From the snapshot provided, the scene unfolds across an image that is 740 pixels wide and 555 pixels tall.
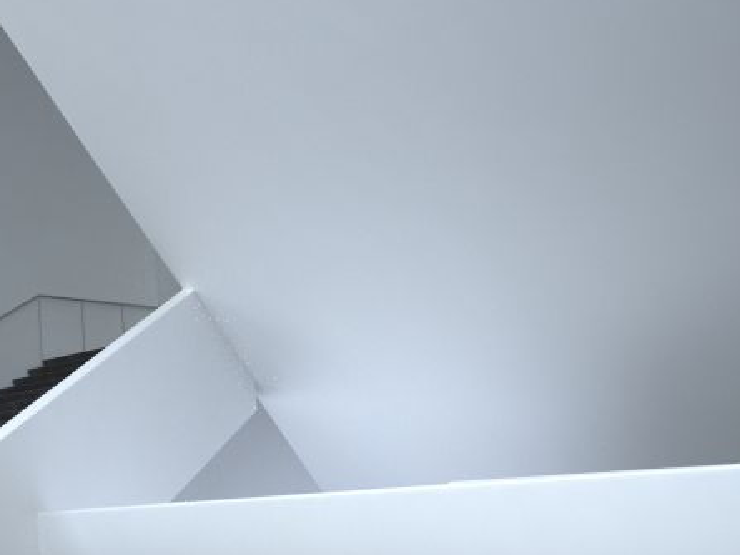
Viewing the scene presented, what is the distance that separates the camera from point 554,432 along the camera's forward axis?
16.1m

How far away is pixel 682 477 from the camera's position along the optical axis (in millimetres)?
9392

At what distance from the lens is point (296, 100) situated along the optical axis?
530 inches

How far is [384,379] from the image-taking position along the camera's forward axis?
17457 mm

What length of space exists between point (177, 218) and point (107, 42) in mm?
2998

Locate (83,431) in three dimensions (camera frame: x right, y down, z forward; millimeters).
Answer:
(-3065, 1648, 15649)

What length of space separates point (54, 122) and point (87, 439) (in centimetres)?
1119

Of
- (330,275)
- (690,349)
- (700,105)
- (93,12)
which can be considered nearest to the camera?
(700,105)

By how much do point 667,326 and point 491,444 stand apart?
4604mm

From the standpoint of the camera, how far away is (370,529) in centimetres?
1132

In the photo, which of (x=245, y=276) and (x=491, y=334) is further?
(x=245, y=276)

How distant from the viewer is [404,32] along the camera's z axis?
462 inches

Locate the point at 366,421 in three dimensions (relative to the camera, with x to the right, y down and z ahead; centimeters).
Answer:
(-5, 184, 1886)

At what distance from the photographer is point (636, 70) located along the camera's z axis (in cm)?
1059

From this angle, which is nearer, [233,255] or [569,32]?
[569,32]

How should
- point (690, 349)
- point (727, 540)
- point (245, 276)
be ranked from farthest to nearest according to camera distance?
point (245, 276) > point (690, 349) > point (727, 540)

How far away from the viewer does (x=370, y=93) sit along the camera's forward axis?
12.7 m

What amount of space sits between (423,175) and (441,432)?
17.5 feet

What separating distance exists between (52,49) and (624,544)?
338 inches

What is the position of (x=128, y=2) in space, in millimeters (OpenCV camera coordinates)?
(-2247, -2561, 13700)

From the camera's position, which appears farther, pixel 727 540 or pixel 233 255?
pixel 233 255

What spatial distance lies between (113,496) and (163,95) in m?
4.48

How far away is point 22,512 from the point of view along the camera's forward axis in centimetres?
1438
